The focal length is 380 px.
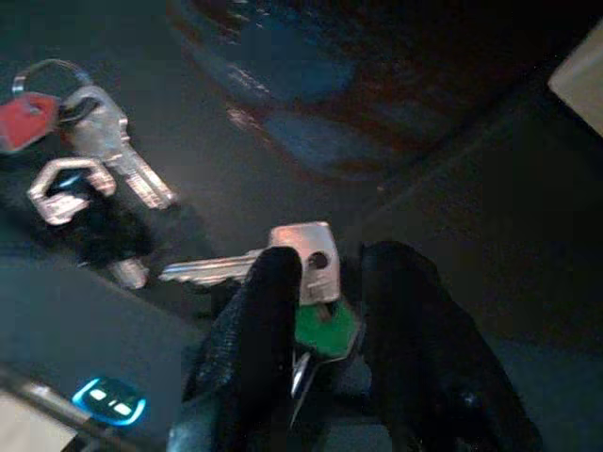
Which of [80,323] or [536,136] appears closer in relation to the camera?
[80,323]

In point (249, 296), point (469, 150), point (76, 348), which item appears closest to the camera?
point (249, 296)

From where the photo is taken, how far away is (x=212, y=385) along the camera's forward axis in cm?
6.0

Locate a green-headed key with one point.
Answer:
(325, 330)

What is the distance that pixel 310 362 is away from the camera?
0.373 ft

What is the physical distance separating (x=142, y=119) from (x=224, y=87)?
0.03m

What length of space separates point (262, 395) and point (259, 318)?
0.045ft

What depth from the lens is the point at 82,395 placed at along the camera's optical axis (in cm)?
11.3

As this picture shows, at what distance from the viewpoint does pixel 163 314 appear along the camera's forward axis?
0.12 m

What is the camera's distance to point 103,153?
121 millimetres

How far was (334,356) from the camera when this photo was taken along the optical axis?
0.11m

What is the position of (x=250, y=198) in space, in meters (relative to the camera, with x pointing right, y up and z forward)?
(-0.017, 0.008, 0.127)

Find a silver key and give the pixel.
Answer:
[303, 259]

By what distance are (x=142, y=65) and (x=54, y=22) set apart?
34 mm

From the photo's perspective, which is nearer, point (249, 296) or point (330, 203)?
point (249, 296)

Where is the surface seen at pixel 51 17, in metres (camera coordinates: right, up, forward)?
(-0.085, 0.070, 0.132)

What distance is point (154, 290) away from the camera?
0.389ft

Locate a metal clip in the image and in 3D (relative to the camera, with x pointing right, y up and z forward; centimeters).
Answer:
[65, 179], at (-7.2, 1.3, 11.7)

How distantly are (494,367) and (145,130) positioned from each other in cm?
11.9

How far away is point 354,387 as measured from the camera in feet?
0.36
